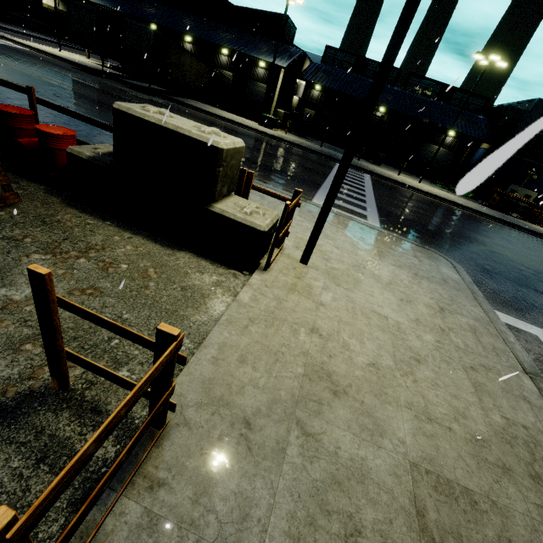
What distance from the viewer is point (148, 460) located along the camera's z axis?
2.15m

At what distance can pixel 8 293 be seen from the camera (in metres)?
3.18

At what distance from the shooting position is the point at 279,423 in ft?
8.85

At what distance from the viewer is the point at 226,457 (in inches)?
91.4

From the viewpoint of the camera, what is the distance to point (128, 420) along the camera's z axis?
97.2 inches

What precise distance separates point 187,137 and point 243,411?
3880 millimetres

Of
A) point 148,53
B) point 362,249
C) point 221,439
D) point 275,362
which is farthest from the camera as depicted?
point 148,53

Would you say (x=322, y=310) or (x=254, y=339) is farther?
(x=322, y=310)

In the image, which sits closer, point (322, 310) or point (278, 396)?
point (278, 396)

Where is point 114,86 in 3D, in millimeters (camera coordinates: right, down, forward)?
(-12306, -14507, 21344)

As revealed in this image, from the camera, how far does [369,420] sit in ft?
9.93

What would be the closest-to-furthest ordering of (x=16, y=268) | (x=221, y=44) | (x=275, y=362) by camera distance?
(x=275, y=362), (x=16, y=268), (x=221, y=44)

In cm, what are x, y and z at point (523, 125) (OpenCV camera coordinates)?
(2573, -1488, 2777)

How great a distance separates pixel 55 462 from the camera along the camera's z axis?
82.2 inches

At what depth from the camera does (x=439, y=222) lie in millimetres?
14602

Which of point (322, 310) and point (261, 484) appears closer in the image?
point (261, 484)

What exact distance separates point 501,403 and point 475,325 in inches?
82.6

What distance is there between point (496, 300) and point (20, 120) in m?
12.3

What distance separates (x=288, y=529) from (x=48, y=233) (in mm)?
4973

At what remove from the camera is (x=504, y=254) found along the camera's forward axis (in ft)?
41.9

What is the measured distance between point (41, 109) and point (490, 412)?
569 inches

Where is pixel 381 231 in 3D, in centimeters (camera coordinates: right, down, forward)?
(369, -135, 912)

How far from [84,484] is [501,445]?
4.39 metres
